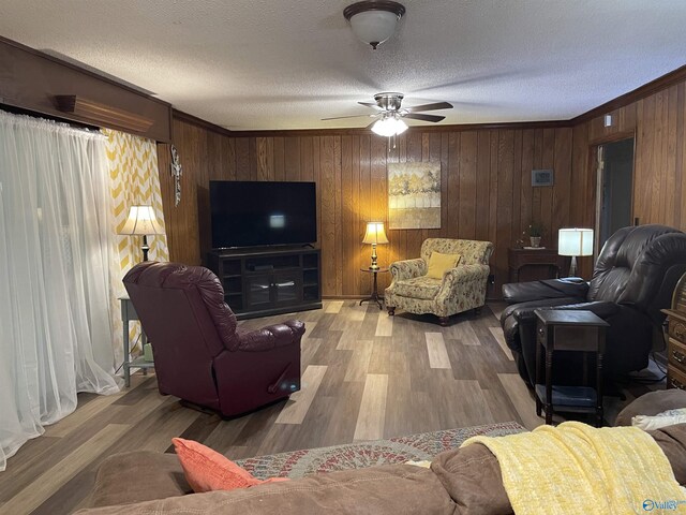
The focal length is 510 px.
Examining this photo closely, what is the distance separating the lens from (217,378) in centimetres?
316

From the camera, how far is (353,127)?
22.2 ft

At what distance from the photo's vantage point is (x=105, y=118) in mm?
3912

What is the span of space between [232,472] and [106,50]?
3.04 meters

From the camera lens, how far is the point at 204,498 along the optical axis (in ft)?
2.93

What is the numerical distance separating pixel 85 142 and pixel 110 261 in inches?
38.6

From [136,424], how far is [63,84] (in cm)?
237

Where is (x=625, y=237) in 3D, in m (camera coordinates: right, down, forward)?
(2.27, -0.16, 4.08)

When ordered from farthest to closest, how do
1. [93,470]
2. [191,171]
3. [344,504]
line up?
[191,171] → [93,470] → [344,504]

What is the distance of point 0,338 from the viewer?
9.87ft

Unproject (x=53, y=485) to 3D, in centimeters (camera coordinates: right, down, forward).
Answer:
(-147, 116, 257)

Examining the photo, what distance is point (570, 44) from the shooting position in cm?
324

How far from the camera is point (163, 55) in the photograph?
3338 mm

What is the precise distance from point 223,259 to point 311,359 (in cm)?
207

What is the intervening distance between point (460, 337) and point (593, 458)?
4.36m

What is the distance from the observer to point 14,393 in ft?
10.3

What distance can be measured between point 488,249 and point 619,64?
2745 millimetres

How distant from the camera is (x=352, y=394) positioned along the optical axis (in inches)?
147

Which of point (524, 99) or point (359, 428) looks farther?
point (524, 99)

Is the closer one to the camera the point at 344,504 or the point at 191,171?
the point at 344,504

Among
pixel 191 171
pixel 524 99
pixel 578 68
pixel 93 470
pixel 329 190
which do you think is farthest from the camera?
pixel 329 190

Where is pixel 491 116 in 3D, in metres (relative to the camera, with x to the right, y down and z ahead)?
(1.78, -1.69, 6.07)

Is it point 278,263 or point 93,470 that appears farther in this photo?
point 278,263
